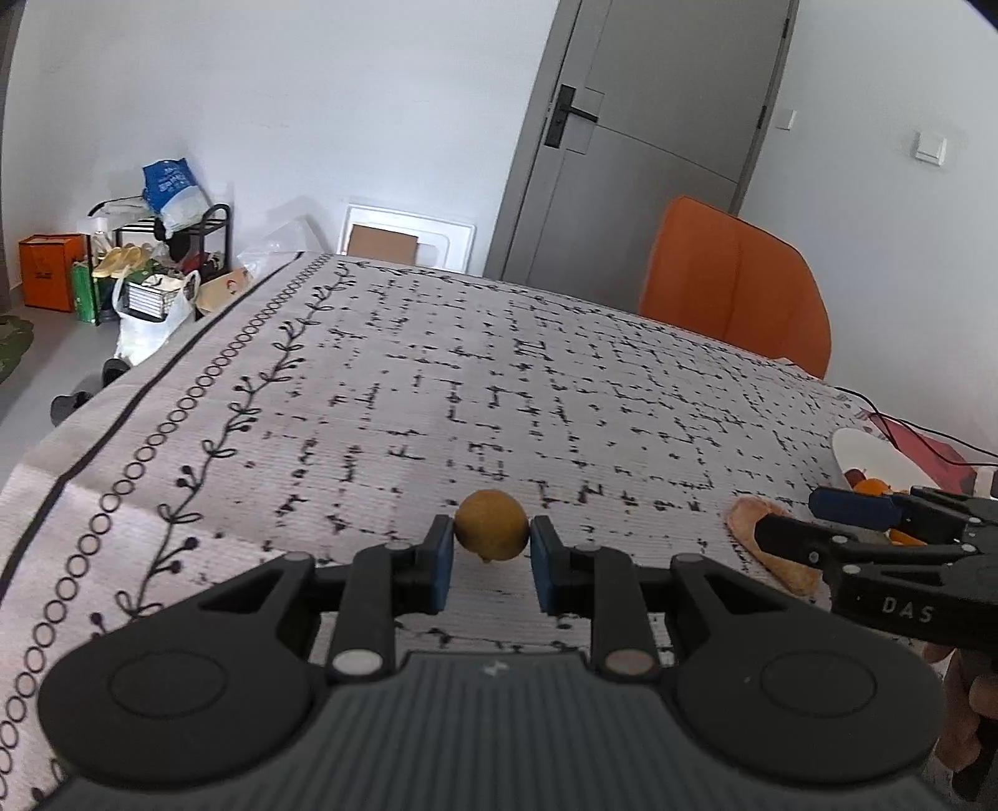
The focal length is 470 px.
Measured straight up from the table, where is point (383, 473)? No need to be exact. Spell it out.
Zero centimetres
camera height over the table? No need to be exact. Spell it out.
Fourteen centimetres
